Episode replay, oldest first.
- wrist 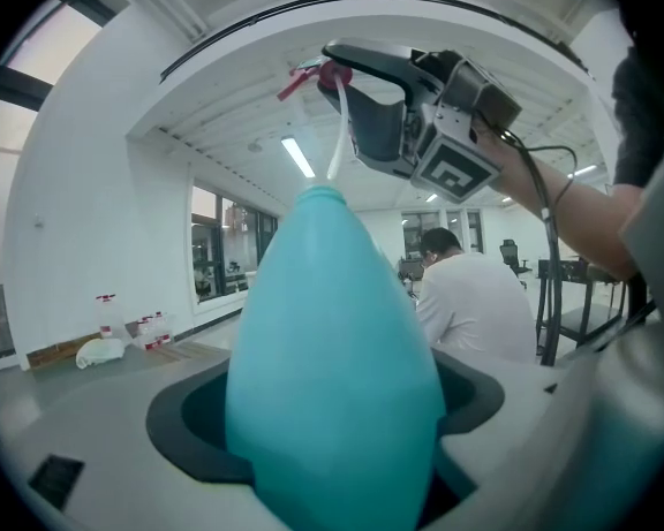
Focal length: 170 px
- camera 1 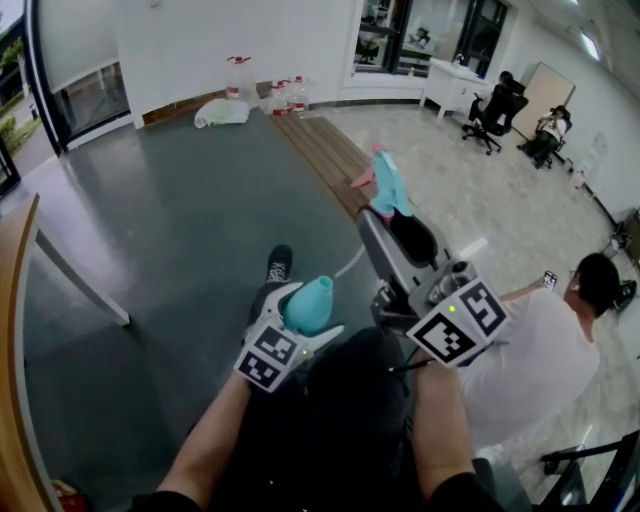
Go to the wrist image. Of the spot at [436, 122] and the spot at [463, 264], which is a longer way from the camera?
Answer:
The spot at [463, 264].
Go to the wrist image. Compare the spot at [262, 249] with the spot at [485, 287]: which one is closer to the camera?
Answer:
The spot at [485, 287].
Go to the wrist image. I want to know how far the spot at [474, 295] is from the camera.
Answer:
50.0 centimeters.
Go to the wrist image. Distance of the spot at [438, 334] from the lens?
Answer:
56.8 centimeters.
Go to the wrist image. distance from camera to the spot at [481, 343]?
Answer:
47.1 centimeters.
